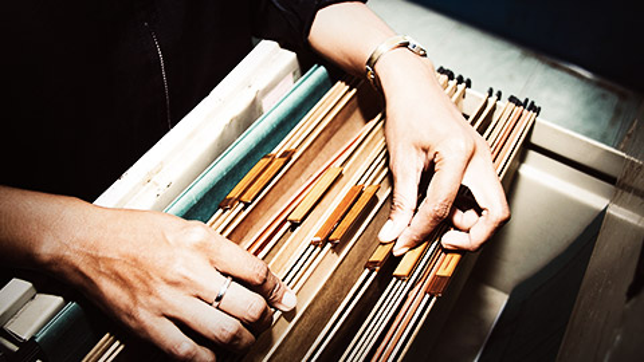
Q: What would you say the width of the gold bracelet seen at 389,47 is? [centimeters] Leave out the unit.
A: 5.3
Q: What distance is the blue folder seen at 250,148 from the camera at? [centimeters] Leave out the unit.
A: 49.5
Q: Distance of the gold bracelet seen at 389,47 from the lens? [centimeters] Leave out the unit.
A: 52.0
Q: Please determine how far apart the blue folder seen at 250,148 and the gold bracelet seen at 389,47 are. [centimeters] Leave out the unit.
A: 16.4
